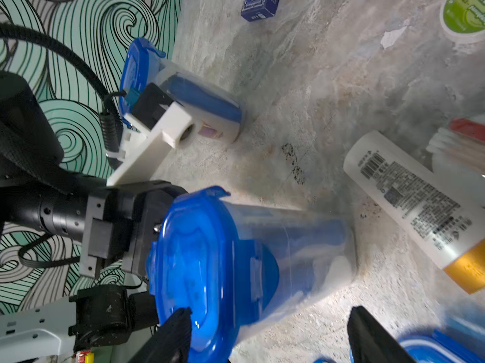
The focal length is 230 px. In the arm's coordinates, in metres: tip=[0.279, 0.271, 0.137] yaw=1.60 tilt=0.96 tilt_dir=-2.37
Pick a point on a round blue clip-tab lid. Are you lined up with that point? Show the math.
Round blue clip-tab lid: pixel (191, 254)
Spot straight below the gripper: (376, 278)
Error right in the picture ≈ -0.045 m
Error up in the picture ≈ 0.023 m
Picture right, in the arm's axes = (cos(yaw), sin(yaw)) = (cos(1.60), sin(1.60)) = (-0.029, 1.000)
Picture up, in the arm's axes = (-sin(yaw), cos(yaw)) = (-1.000, -0.029)
Move = error right × picture right + error up × picture up = -0.045 × (-0.029, 1.000) + 0.023 × (-1.000, -0.029) = (-0.022, -0.046) m
Goal = tip + move = (0.279, 0.271) + (-0.022, -0.046) = (0.257, 0.225) m
Length of the move = √((-0.022)² + (-0.046)²) = 0.051 m
Lined up (within 0.02 m)? 0.051 ≥ 0.02, so no
